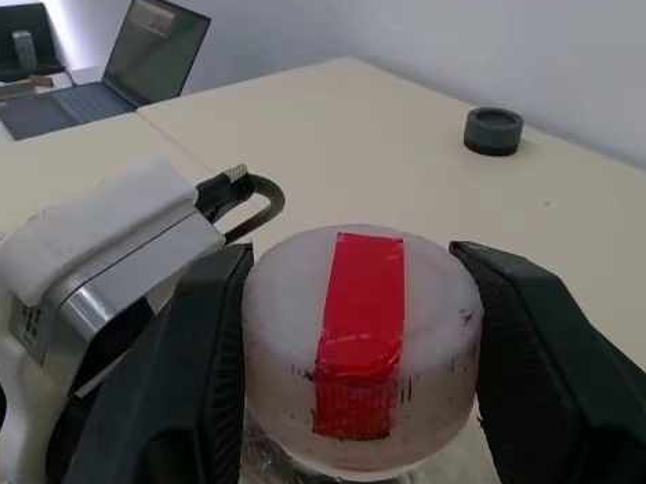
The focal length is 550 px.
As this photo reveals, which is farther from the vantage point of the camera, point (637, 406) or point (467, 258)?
point (467, 258)

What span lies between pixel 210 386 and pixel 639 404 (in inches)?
1.95

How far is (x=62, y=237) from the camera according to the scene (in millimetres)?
115

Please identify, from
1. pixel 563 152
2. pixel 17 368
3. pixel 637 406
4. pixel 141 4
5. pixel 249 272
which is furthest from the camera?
pixel 141 4

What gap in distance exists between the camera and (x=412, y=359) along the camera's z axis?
0.241ft

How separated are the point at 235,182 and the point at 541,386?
12.3cm

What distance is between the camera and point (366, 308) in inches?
3.09

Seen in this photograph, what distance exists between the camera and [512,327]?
3.00 inches

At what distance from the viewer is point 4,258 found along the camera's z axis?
11.1cm

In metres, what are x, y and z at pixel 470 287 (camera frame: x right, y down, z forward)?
(0.022, 0.007, 0.085)

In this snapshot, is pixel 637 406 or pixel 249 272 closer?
pixel 637 406

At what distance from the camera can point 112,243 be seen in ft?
0.39

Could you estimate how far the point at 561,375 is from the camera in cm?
6.6

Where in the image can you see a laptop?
[118,65]

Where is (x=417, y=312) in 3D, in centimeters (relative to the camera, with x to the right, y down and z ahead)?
(1.3, 1.0, 7.9)

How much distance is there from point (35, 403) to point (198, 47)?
80.4cm

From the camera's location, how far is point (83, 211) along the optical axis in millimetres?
120

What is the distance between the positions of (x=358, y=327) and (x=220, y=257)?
1.07 inches
